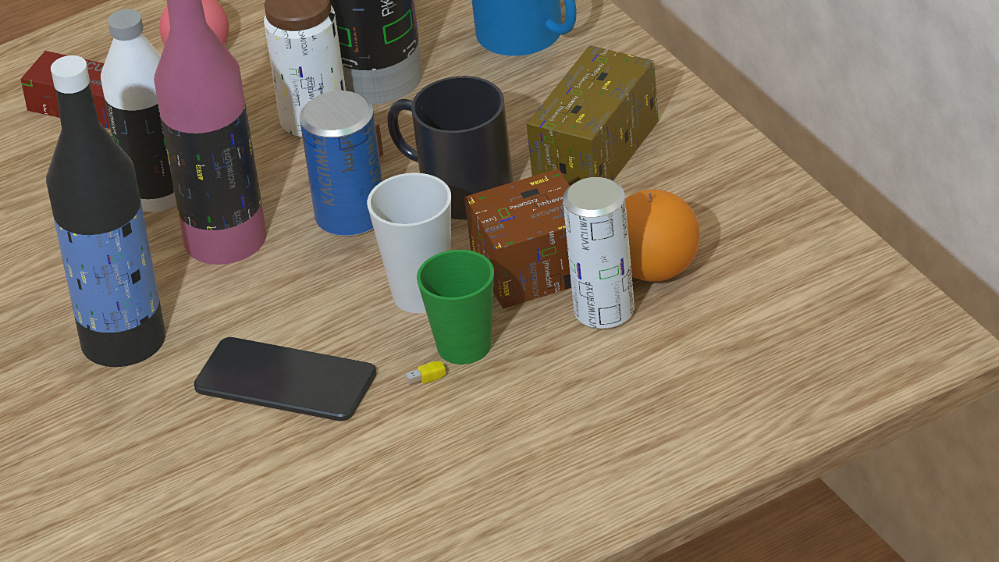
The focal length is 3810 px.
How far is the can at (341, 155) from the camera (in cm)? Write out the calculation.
True size ≈ 13.3 cm
Edges: (333, 92), (353, 235)
Apparent size = √((353 - 333)² + (235 - 92)²) = 144 px
Distance from the camera = focal length · true size / apparent size = 3810 · 13.3 / 144 = 351.9 cm
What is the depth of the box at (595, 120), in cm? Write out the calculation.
True size ≈ 9.6 cm
Edges: (555, 89), (635, 151)
Apparent size = √((635 - 555)² + (151 - 89)²) = 101 px
Distance from the camera = focal length · true size / apparent size = 3810 · 9.6 / 101 = 362.1 cm
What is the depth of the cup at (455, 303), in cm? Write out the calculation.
True size ≈ 9.8 cm
Edges: (455, 250), (455, 363)
Apparent size = 363 - 250 = 113 px
Distance from the camera = focal length · true size / apparent size = 3810 · 9.8 / 113 = 330.4 cm
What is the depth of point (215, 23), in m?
3.639
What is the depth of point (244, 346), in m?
3.333
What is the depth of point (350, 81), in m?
3.589
